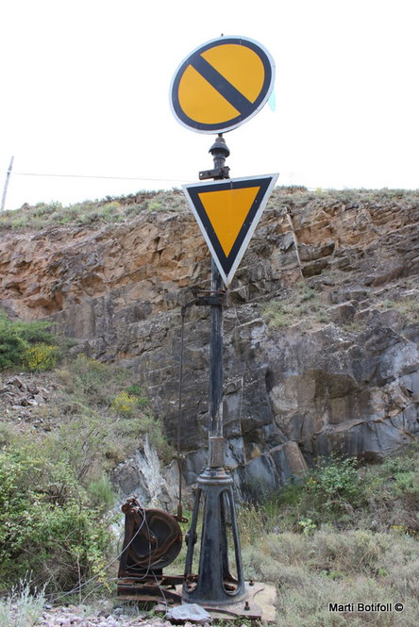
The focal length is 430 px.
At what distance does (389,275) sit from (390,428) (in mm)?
4170

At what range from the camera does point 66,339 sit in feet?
42.4

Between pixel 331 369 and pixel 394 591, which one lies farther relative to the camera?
pixel 331 369

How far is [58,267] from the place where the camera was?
1448 centimetres

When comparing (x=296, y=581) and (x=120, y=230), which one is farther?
(x=120, y=230)

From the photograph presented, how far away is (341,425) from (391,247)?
17.0ft

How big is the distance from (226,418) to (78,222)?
32.0 ft

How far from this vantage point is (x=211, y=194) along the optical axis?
3432 millimetres

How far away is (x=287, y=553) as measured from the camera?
5.31m

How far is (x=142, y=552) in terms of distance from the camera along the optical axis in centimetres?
385

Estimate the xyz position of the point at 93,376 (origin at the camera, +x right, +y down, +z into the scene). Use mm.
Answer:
(-3091, 1690, 11555)

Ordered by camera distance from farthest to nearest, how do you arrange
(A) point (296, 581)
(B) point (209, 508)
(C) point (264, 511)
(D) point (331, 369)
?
(D) point (331, 369) → (C) point (264, 511) → (A) point (296, 581) → (B) point (209, 508)

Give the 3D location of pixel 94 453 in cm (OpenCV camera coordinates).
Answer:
(-173, 211, 653)

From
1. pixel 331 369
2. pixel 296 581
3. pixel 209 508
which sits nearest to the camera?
pixel 209 508

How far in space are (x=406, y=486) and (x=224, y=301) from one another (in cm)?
548

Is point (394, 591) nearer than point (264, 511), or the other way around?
point (394, 591)

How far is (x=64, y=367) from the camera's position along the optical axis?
39.1 feet

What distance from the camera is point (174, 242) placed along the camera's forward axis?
1341 cm

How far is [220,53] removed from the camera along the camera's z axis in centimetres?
358

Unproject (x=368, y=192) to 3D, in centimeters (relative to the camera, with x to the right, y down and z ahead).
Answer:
(484, -367, 1315)

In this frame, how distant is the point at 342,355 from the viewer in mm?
9484

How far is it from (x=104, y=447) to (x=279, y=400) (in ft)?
13.3

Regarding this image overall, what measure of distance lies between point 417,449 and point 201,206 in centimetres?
695
